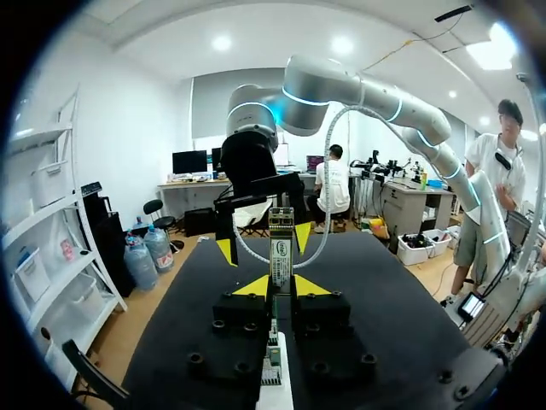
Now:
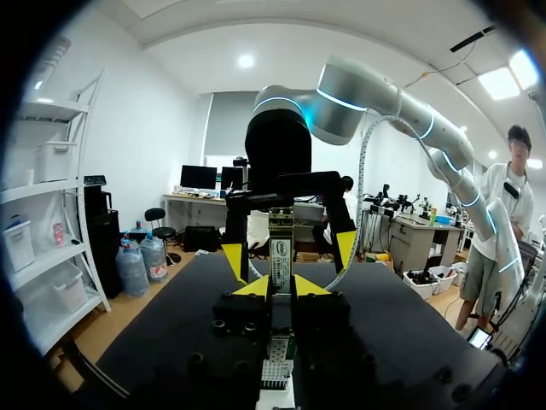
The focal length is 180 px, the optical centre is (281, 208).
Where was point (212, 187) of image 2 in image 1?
[205, 169]
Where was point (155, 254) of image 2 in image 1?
[160, 245]
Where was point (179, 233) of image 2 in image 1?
[179, 219]
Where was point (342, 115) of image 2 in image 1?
[307, 110]
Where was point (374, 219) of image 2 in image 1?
[366, 184]
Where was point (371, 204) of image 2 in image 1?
[362, 170]
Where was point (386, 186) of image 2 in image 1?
[376, 152]
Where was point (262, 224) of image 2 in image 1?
hidden
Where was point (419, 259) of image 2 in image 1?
[413, 222]
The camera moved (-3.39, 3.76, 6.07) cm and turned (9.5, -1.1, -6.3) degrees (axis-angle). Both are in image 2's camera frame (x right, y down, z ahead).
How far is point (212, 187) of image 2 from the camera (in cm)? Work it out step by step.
In image 1: (205, 169)
Lens distortion: too large to triangulate
Estimated depth: about 270.1 cm
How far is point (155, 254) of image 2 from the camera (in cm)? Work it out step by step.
In image 1: (160, 245)
Lens distortion: too large to triangulate
Estimated depth: about 131.8 cm
